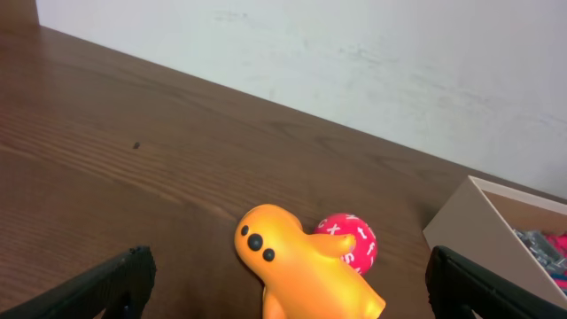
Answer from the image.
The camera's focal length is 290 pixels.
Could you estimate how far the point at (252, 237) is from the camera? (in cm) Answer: Around 23.4 cm.
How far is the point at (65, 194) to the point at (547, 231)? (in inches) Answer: The distance is about 21.4 in.
